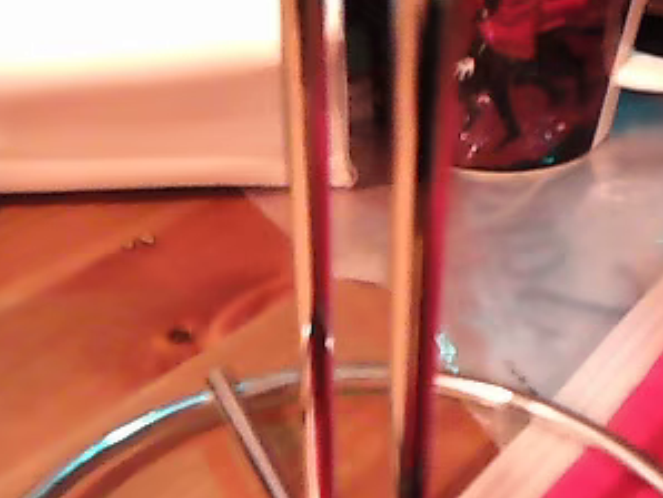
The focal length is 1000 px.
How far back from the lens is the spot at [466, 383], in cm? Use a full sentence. Along the camera's viewing axis, the spot at [466, 383] is 20.6 centimeters out.
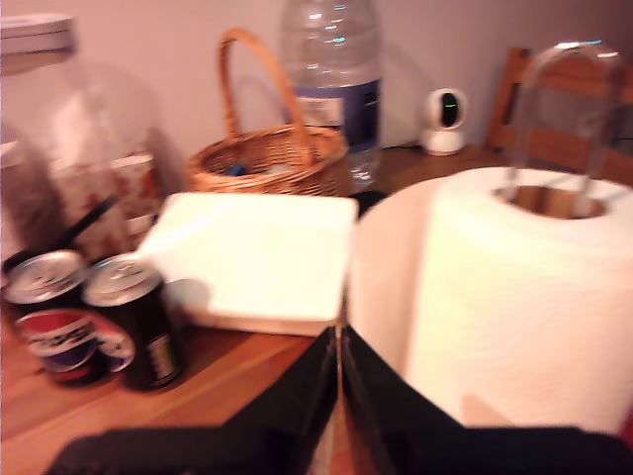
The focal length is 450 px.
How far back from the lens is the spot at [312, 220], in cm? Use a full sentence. Along the camera's viewing axis, the spot at [312, 220] is 46.6 centimeters out.
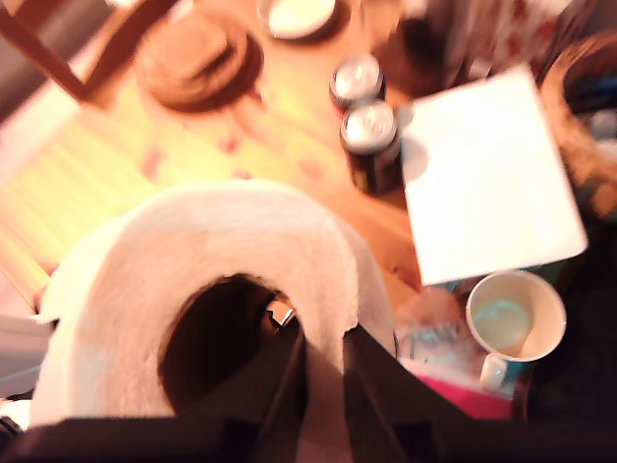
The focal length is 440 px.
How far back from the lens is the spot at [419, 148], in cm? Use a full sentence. Along the camera's viewing axis, the spot at [419, 148] is 50.8 centimeters out.
